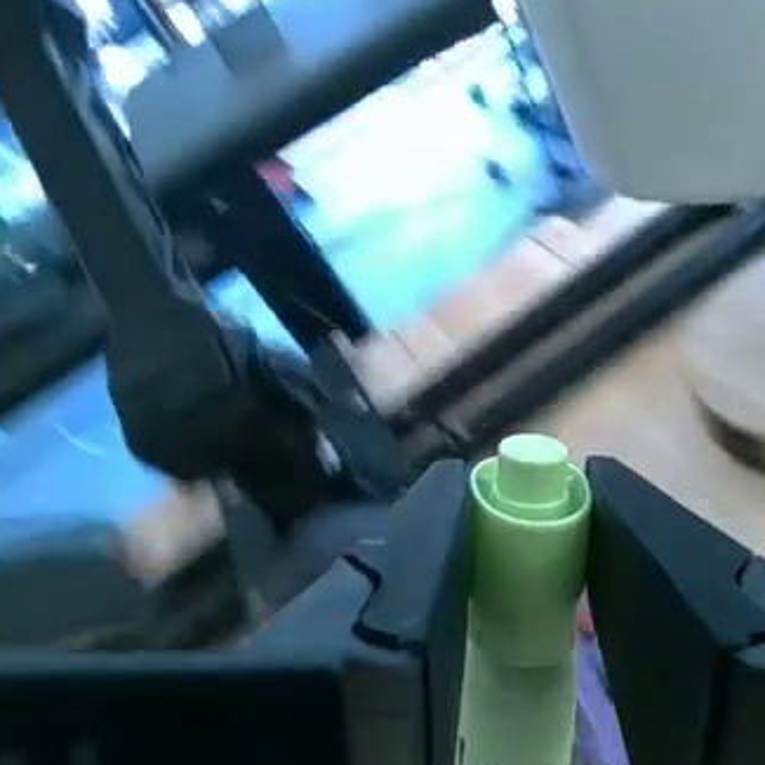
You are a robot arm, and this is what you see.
**Specify the displacement of the fingertips to the green marker @ column 530, row 488, resolved along the gripper's left-right, up-down and forward-back axes.**
Left: 2 mm, then up: 9 mm, then back: 15 mm.

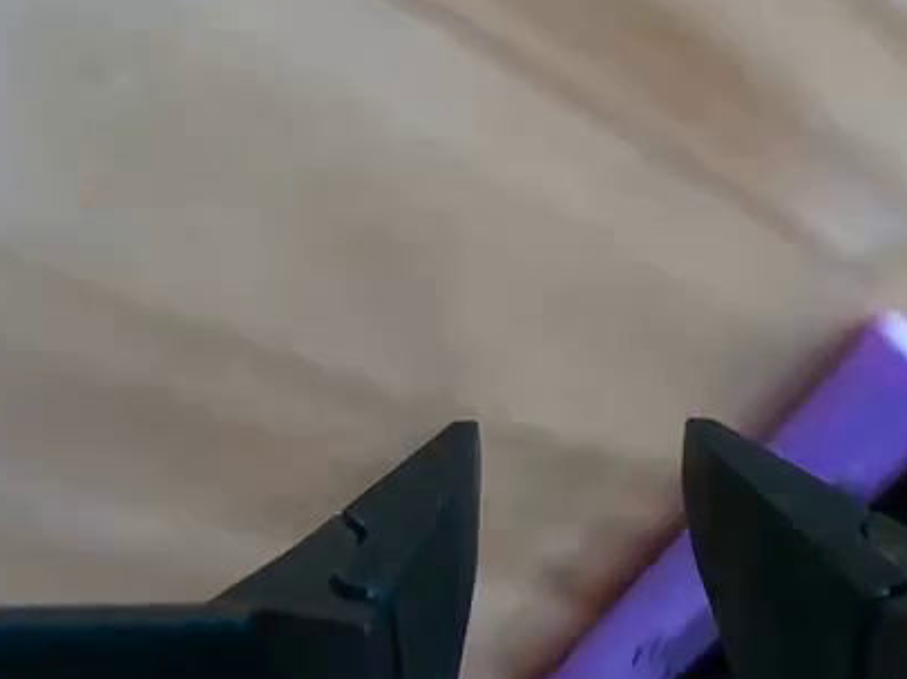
**Specify the displacement of the fingertips to the purple highlighter @ column 892, row 400, resolved along the gripper's left-right, up-down and forward-back axes.**
Right: 51 mm, then up: 2 mm, then forward: 11 mm.

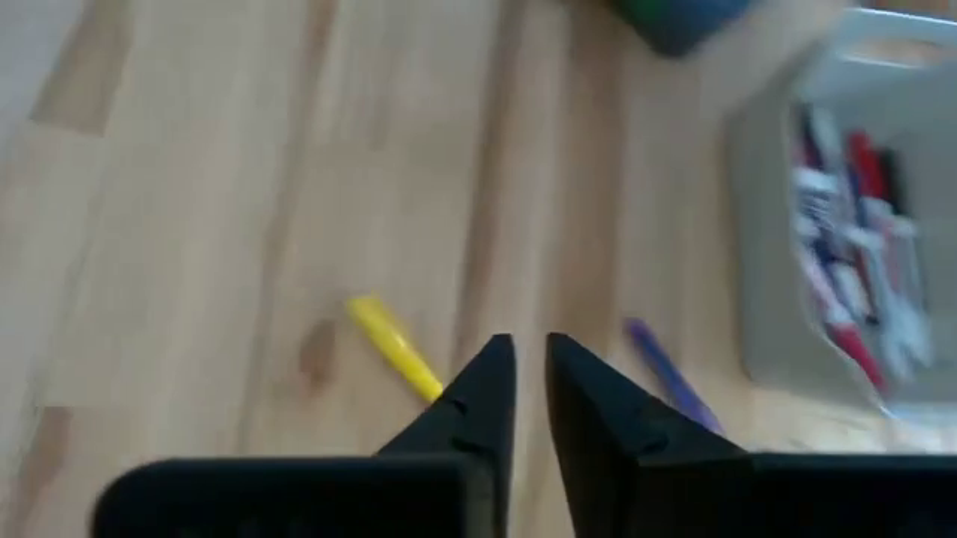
**Specify the displacement of the fingertips to the purple highlighter @ column 676, row 393, resolved along the gripper's left-right, up-down and forward-back axes.**
Right: 91 mm, then down: 99 mm, then forward: 125 mm.

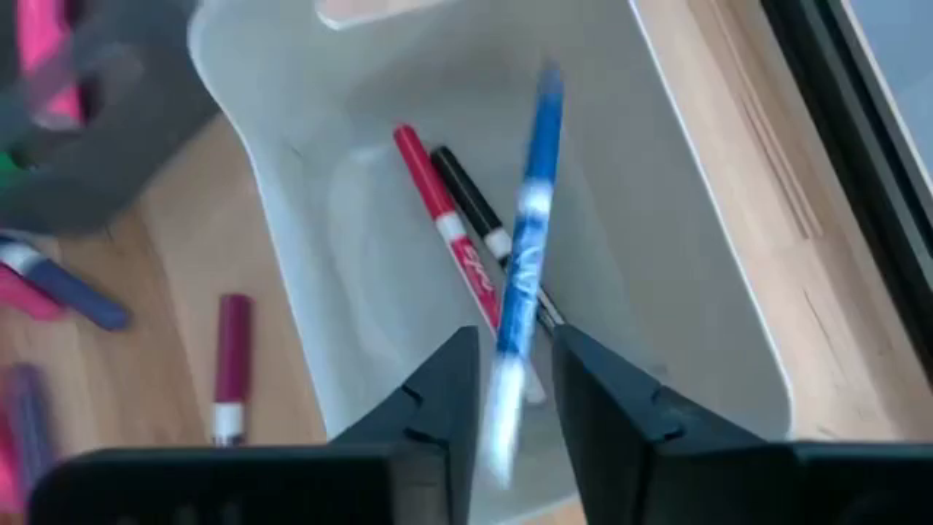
**Specify the displacement of the fingertips to the black marker @ column 471, row 201, resolved along the gripper's left-right, up-down and forward-back axes.**
Left: 12 mm, then up: 9 mm, then forward: 103 mm.

